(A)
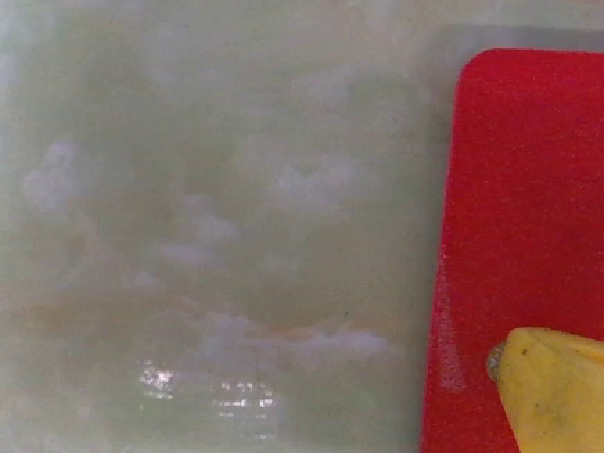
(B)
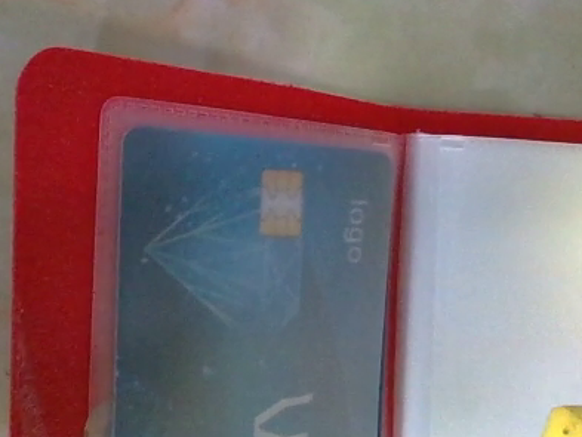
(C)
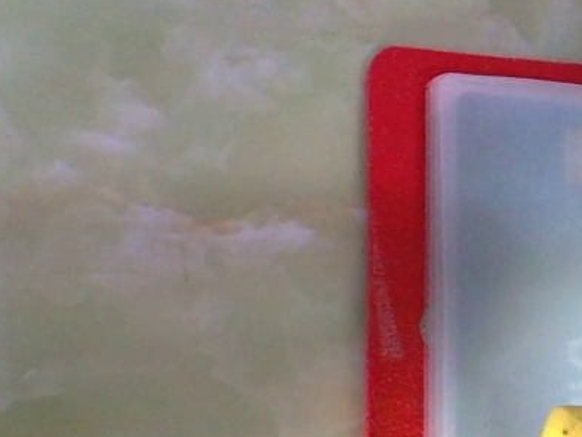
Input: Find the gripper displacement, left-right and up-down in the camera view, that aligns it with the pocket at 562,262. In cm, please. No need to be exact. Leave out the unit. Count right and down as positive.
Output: (+6, -1)
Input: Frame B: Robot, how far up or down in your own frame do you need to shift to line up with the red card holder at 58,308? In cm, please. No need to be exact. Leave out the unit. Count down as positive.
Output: -2
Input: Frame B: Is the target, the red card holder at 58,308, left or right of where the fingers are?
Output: left
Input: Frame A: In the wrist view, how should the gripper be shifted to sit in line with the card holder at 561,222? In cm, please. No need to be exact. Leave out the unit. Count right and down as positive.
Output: (+6, -2)
